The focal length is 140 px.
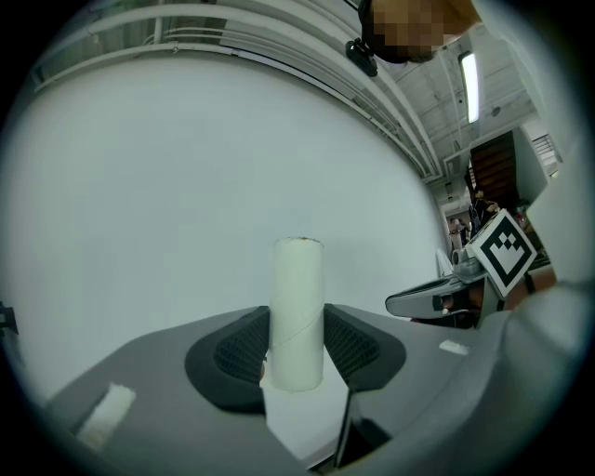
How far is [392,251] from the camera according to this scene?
0.75 metres

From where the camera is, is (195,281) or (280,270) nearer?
(280,270)

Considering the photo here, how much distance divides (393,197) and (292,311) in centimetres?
120.2

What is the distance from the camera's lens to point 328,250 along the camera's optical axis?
0.49m

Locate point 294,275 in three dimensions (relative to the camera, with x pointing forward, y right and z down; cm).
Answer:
(10.4, -0.2, 2.9)

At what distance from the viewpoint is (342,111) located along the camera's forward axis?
930 mm

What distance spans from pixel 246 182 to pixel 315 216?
25.3 centimetres

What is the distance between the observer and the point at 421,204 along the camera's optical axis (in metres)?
1.56

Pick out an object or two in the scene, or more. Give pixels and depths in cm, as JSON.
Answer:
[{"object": "tube", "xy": [298, 312], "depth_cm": 9.7}]

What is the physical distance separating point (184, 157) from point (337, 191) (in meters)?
0.58

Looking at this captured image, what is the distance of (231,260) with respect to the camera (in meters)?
0.33

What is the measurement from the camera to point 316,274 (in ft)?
0.35

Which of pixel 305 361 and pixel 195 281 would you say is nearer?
pixel 305 361

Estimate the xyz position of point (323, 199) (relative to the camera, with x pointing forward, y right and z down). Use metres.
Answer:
(0.530, 0.103, -0.147)

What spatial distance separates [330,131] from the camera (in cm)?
70.4

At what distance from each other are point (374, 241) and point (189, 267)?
2.448ft

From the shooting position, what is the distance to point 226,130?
387 mm

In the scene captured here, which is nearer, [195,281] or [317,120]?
[195,281]
